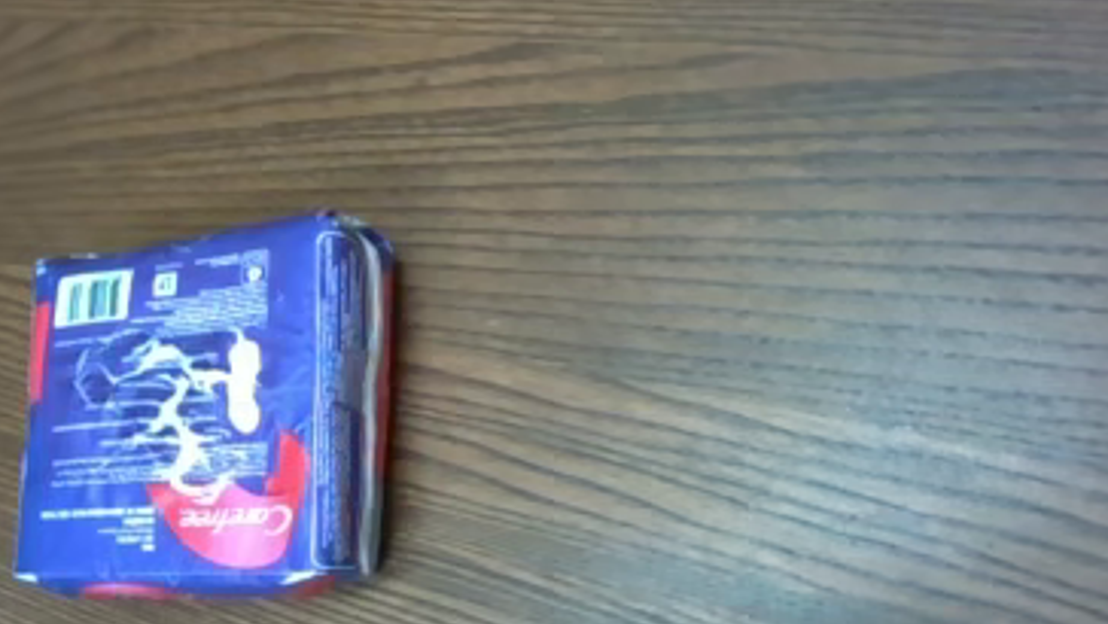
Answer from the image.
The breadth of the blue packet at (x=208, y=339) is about 126 millimetres.
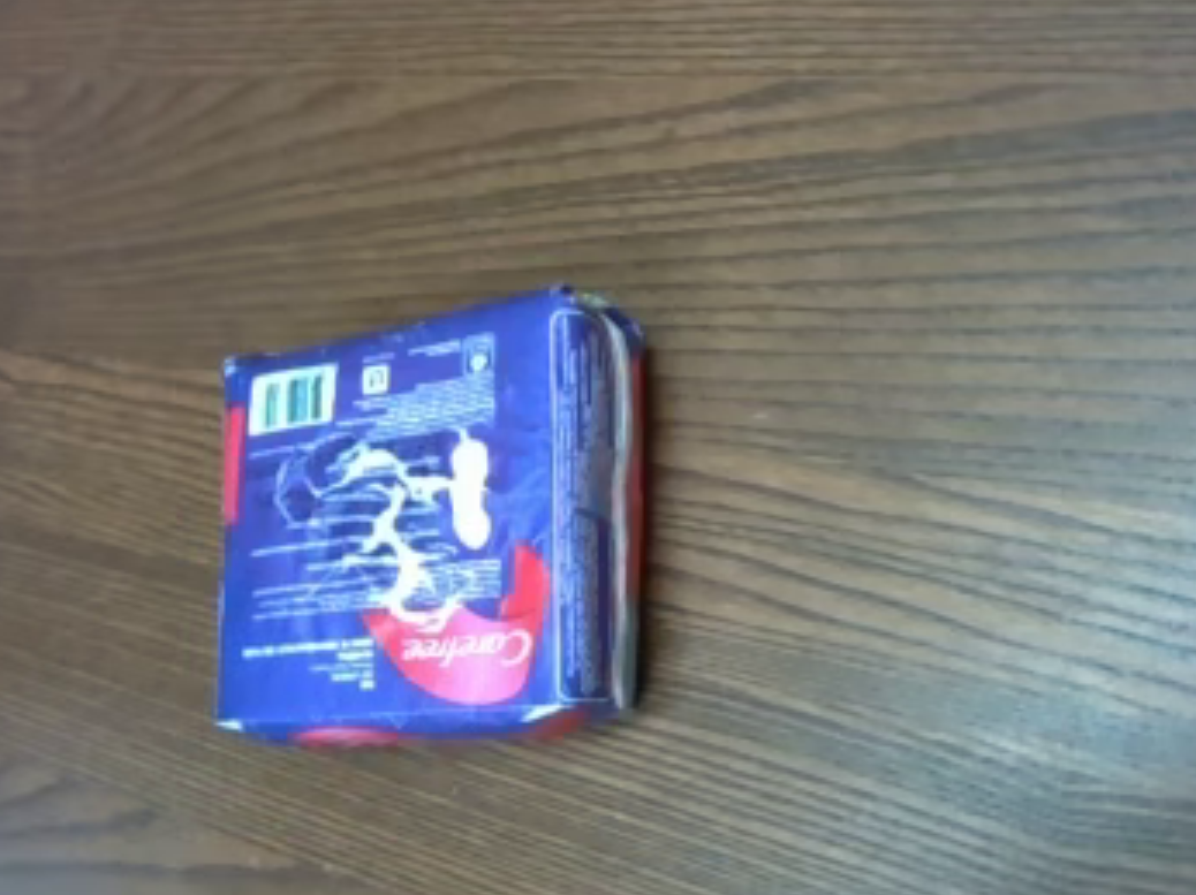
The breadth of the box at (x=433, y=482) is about 126 millimetres.
